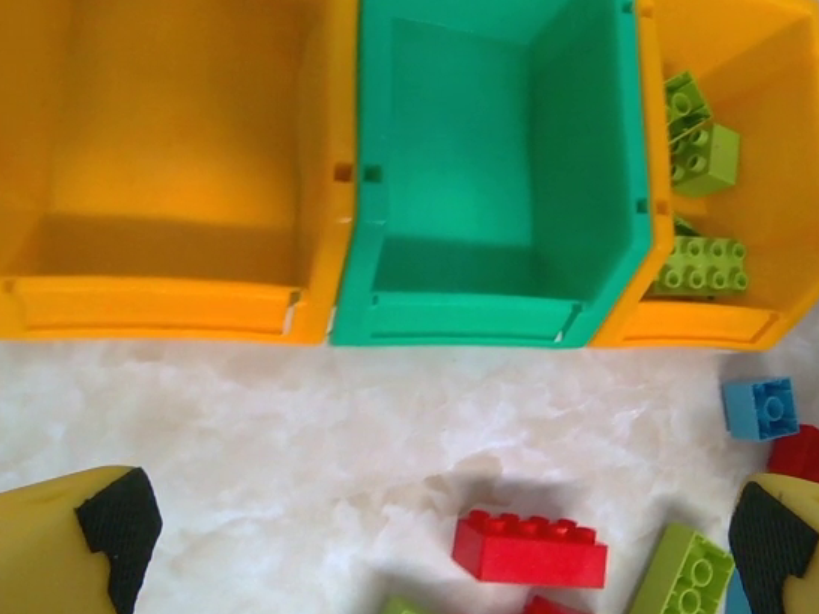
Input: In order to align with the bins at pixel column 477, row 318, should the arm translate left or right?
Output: right
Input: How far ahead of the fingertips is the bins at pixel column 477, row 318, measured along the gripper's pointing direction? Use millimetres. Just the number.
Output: 153
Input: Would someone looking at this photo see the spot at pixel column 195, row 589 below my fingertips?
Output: yes
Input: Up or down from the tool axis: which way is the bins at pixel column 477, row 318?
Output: down
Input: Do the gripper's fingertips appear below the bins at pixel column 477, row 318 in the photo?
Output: yes
